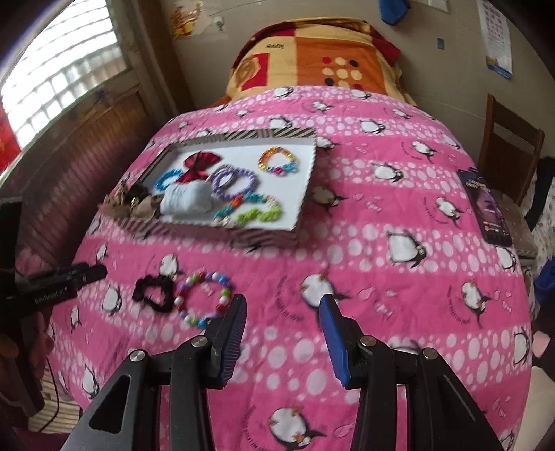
How much further from the camera does the surface at (106, 147) appear to be than the surface at (95, 259), in meters?
Approximately 0.155 m.

Which of the surface at (153, 295) and the surface at (274, 110) is the camera farther from?
The surface at (274, 110).

Is distance camera to the surface at (160, 283) smaller than 0.5 m? Reply YES or NO.
YES.

Which is nearer to us in this shot, the surface at (251, 241) or the surface at (339, 152)?
The surface at (251, 241).

How far is the surface at (153, 295) located from the surface at (160, 283), in meters?
Approximately 0.019 m.

